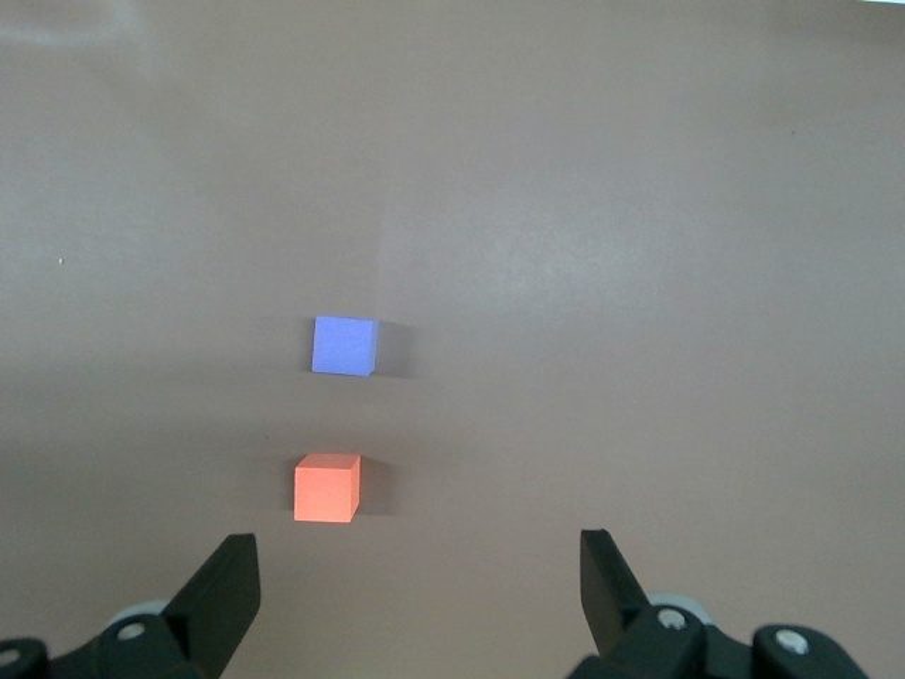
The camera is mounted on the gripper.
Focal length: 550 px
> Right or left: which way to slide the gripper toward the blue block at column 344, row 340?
Left, that's it.
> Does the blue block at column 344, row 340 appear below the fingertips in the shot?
No.
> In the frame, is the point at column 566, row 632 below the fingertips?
Yes.
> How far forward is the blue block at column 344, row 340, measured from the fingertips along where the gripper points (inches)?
16.6 in forward.
